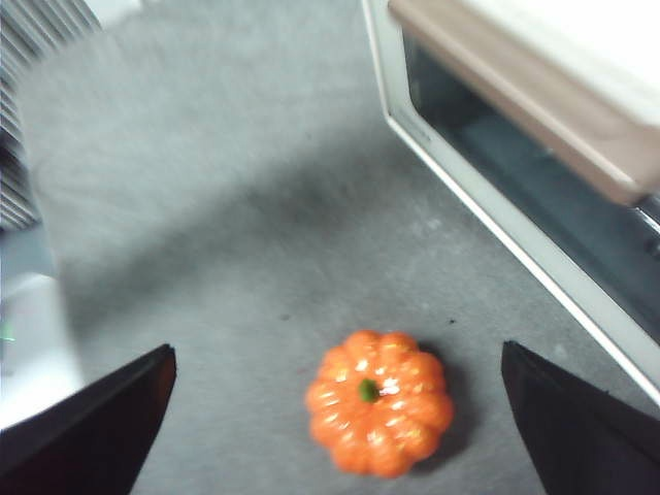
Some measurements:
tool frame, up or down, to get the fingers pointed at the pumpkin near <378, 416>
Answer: It's down.
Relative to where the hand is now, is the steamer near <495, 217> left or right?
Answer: I'm going with right.
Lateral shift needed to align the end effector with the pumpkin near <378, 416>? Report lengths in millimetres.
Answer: Best guess: 22 millimetres to the right.
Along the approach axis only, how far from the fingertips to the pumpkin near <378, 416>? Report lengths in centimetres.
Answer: It's 9.9 centimetres.
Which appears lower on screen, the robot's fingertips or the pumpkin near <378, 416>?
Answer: The pumpkin near <378, 416> is lower in the frame.
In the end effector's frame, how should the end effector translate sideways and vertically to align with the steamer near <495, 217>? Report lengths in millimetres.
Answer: It's 105 millimetres to the right and 23 millimetres down in the gripper's frame.
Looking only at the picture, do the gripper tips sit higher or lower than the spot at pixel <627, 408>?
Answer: The gripper tips are higher in the picture.
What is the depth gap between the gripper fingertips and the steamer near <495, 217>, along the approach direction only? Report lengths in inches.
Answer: Estimated 7.6 inches.
